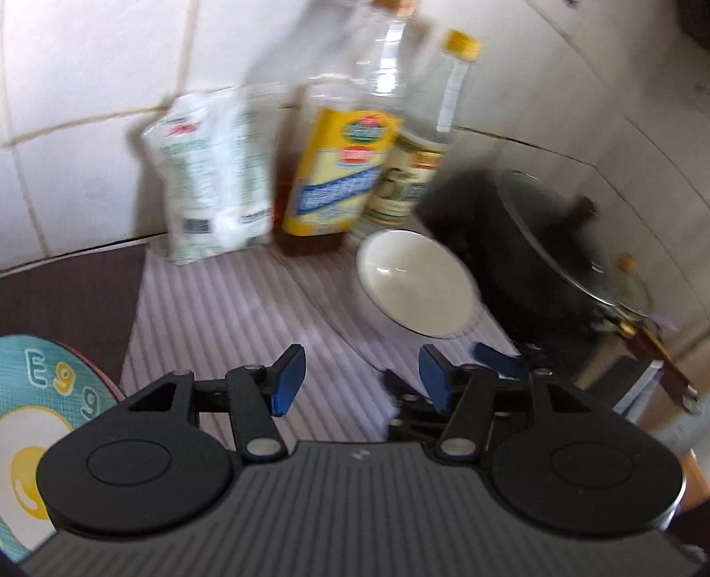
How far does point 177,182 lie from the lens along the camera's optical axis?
22.3 cm

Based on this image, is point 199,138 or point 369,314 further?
point 369,314

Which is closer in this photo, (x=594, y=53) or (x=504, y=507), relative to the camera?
(x=504, y=507)

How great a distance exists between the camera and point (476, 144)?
1.448 ft

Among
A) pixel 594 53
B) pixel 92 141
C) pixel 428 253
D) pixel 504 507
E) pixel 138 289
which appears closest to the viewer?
pixel 504 507

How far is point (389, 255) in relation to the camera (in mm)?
314

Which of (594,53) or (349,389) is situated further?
(594,53)

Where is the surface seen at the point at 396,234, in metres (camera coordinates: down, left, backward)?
(-0.043, -0.036, -0.315)

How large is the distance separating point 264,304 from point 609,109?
864 mm

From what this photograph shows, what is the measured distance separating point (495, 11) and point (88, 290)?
0.492 metres

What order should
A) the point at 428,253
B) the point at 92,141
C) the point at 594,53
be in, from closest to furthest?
the point at 92,141
the point at 428,253
the point at 594,53

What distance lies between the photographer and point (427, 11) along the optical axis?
0.229 metres

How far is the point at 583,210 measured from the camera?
0.368m

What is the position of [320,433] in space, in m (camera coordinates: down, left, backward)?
(0.117, 0.029, -0.234)

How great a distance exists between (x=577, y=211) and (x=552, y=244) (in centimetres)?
8.4

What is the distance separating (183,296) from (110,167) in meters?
0.130

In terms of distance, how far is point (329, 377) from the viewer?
26.7cm

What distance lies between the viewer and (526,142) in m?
0.502

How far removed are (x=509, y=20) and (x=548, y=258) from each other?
0.931 ft

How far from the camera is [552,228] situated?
375mm

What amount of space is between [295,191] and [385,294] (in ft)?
0.409

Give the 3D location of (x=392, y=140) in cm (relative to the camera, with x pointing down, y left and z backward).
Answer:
(-11.8, -2.9, -26.6)

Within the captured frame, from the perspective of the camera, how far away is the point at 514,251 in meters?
0.361
